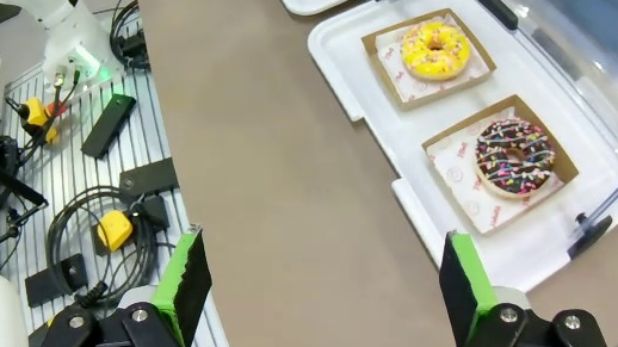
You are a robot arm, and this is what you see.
Query: How wide must the gripper open to fit around the yellow donut near (x=436, y=49) (inches)?
Result: Approx. 3.6 inches.
Query: depth check: the sprinkled donut near (x=514, y=154) vs the yellow donut near (x=436, y=49), which is farther
Result: The yellow donut.
